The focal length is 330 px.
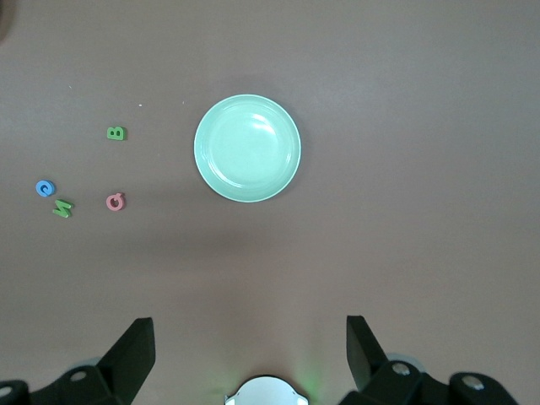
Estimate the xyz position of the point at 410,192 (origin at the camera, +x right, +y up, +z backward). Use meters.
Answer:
(0.273, 0.022, -0.641)

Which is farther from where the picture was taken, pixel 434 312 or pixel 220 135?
pixel 434 312

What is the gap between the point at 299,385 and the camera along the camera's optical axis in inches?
28.94

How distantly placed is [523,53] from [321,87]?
368 mm

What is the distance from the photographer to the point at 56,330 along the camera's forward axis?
0.715 metres

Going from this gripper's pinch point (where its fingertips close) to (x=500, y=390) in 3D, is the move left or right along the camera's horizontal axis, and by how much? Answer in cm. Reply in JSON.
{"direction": "right", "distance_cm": 7.6}

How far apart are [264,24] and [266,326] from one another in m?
0.600

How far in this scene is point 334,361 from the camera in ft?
2.365

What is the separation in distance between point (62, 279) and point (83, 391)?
71.9 cm

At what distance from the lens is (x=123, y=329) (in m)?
0.712

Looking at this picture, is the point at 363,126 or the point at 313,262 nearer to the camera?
the point at 363,126

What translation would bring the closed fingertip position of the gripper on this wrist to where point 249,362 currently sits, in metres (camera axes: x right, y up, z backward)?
(-0.040, -0.294, -0.560)

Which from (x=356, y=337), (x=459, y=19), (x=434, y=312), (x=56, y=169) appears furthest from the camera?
(x=434, y=312)

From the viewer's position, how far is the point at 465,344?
70.8 centimetres

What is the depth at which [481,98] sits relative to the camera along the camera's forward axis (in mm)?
603

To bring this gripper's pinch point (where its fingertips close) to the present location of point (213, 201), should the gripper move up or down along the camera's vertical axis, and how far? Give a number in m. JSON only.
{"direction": "up", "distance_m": 0.065}

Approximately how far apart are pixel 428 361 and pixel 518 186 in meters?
0.416

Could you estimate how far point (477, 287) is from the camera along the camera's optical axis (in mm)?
680

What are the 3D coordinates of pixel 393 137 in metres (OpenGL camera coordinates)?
(0.232, 0.127, -0.620)

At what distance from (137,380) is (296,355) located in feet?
2.147

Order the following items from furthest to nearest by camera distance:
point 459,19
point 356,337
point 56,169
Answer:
point 56,169
point 459,19
point 356,337

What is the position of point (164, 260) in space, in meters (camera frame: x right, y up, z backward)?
(-0.222, -0.117, -0.677)

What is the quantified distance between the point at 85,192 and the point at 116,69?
24.7 cm

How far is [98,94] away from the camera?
61.1cm

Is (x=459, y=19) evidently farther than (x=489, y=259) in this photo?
No

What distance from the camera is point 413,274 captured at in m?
0.676

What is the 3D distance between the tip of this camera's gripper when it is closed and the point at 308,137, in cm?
50.1
